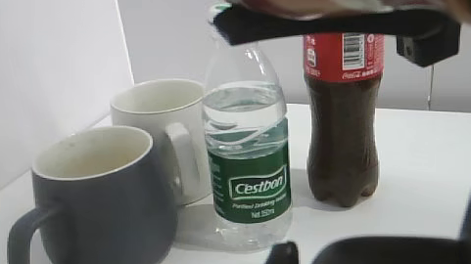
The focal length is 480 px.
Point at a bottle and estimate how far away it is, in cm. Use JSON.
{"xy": [245, 121], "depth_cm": 31.6}
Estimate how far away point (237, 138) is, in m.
0.320
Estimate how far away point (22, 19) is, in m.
0.477
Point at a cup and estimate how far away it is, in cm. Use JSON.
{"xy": [104, 215], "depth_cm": 30.9}
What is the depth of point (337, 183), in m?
0.399
